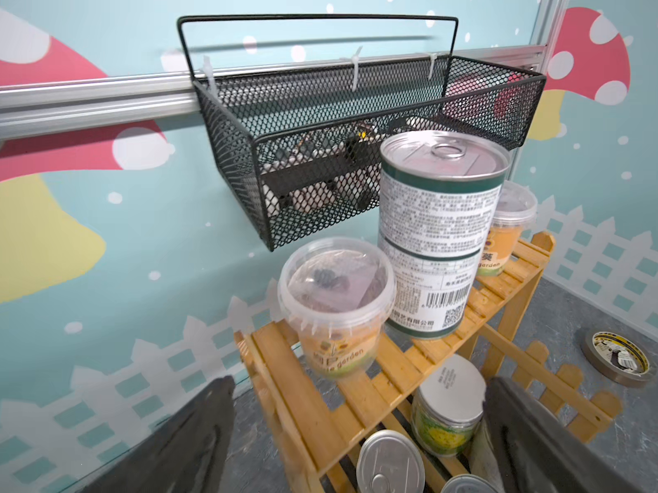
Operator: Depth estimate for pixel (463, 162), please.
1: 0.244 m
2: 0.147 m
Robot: 2
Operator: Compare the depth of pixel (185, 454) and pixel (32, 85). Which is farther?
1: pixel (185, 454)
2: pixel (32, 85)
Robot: 2
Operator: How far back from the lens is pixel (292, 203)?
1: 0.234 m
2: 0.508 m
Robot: 1
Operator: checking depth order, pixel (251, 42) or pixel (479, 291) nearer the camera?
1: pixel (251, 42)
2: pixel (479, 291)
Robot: 2
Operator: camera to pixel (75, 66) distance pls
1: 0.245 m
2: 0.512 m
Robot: 1
